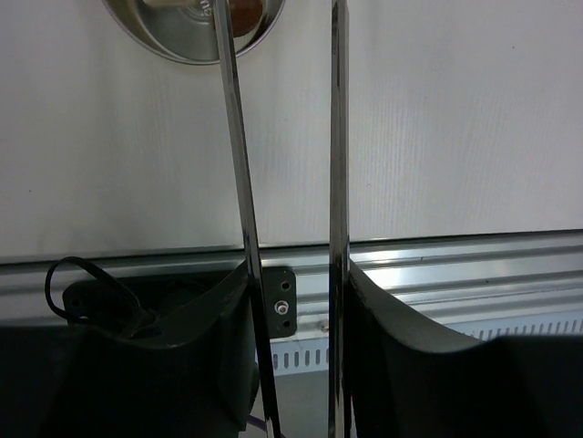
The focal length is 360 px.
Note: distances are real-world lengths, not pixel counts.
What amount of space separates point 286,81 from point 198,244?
0.158 meters

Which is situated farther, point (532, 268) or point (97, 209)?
point (532, 268)

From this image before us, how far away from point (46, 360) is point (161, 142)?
280 millimetres

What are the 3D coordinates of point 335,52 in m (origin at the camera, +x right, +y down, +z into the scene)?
(0.032, -0.136, 0.289)

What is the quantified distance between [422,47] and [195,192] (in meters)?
0.230

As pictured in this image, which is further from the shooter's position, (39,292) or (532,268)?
(532,268)

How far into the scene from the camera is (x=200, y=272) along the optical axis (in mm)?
320

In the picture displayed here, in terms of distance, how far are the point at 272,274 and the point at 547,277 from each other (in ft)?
1.005

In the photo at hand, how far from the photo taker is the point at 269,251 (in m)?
0.329

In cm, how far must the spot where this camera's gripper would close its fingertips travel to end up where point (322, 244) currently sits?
18.9

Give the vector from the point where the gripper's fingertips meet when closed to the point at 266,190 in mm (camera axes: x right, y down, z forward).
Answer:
(-27, -45, 164)

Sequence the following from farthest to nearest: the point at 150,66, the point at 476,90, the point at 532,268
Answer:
the point at 532,268, the point at 476,90, the point at 150,66

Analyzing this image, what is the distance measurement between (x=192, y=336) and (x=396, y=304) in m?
0.053

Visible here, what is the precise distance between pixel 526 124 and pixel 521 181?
5.5cm

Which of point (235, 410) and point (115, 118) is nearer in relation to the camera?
point (235, 410)

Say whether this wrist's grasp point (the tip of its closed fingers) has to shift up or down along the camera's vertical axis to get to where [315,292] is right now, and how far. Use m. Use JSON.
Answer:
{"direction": "down", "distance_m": 0.052}

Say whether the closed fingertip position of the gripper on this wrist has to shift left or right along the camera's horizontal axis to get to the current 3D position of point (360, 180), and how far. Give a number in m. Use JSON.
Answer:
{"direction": "right", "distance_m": 0.057}

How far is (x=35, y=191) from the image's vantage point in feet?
0.924

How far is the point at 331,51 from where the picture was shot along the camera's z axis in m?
0.290

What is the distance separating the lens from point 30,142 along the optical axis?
10.70 inches

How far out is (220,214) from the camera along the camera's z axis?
312 millimetres

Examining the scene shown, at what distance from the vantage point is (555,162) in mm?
354

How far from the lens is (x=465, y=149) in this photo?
0.333m

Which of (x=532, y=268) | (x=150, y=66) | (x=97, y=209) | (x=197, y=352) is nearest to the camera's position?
(x=197, y=352)

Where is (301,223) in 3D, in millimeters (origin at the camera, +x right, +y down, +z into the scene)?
(5, 3, 327)

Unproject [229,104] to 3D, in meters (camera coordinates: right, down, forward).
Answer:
(-0.054, -0.093, 0.287)

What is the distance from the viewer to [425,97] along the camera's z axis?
12.35 inches
